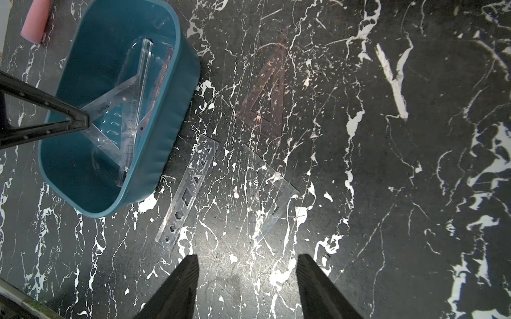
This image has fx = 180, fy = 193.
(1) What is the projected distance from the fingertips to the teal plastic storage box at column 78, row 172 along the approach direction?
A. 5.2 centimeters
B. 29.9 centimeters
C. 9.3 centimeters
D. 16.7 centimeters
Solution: D.
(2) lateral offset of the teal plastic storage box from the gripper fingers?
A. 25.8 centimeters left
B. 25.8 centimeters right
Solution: A.
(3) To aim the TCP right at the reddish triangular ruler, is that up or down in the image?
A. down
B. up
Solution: B.
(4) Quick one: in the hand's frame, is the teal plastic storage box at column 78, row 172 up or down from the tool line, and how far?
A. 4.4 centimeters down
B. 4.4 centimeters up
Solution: A.
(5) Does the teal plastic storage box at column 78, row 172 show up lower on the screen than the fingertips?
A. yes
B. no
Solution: B.
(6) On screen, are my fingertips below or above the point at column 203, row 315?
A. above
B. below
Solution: A.
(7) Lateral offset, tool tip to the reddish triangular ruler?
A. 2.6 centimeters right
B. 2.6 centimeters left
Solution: A.
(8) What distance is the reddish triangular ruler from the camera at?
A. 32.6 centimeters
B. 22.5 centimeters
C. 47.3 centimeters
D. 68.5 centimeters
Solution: B.
